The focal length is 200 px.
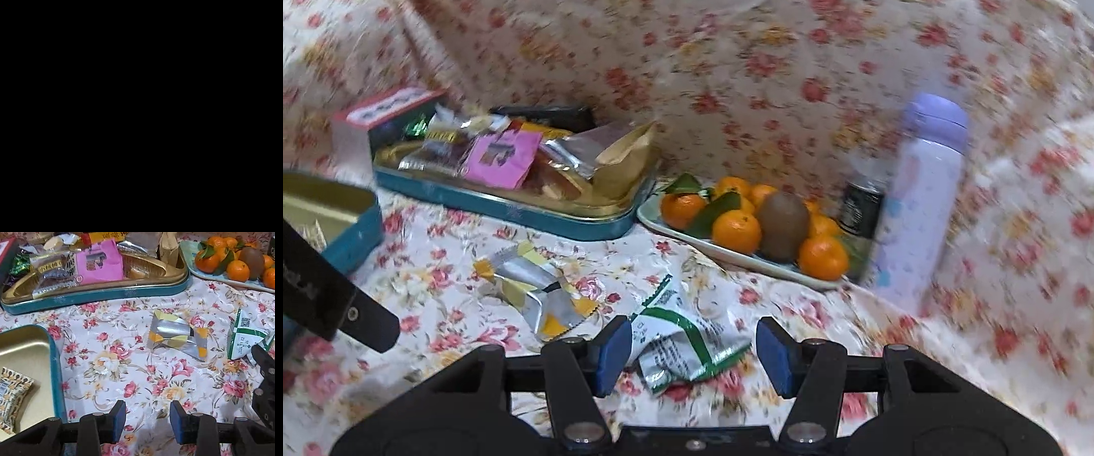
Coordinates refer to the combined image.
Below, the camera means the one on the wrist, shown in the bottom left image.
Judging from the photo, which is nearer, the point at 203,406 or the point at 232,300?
the point at 203,406

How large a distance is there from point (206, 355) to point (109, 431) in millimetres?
172

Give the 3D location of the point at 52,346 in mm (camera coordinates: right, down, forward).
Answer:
(-96, 1, 213)

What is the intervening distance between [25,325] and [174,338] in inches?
7.28

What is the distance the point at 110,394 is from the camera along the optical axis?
0.212 m

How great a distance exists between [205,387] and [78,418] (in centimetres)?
14.3

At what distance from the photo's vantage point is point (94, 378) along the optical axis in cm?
22.4

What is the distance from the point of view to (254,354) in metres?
0.183

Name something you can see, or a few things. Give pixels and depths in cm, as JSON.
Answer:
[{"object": "silver-and-yellow packet", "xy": [176, 336], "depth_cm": 23.1}, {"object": "open tin", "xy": [12, 343], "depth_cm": 24.0}]

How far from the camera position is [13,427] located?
0.602 ft

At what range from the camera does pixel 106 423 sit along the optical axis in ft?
0.317

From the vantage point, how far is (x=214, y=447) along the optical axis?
6.5cm

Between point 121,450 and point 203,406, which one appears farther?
point 203,406

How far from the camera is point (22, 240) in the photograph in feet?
1.138

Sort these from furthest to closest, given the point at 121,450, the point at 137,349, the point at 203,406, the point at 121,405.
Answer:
the point at 137,349 → the point at 203,406 → the point at 121,450 → the point at 121,405

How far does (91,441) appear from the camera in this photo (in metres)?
0.072

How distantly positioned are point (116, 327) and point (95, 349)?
0.041m

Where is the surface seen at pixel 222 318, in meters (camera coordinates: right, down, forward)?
(0.116, -0.036, 0.261)
